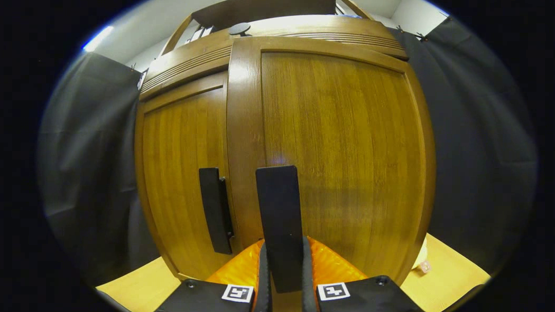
What's the depth of the surface at (195, 87) in this frame in cm? Tell me briefly.
Answer: 25.4 centimeters.
Tell me the distance from the viewpoint to the surface at (226, 274). In cm, please. Tell me briefly.
Answer: Somewhere near 7.8 centimeters.
Can you tell how far the surface at (342, 106) is from the camera in cm? Tell me briefly.
Answer: Looks like 19.8 centimeters.
Work out how far the surface at (272, 80) is from the camera's viewpoint. In cm, please. Tell me briefly.
Answer: I'd say 19.6 centimeters.
From the camera's viewpoint, is the surface at (171, 67) closer in than the surface at (242, 60)?
Answer: no
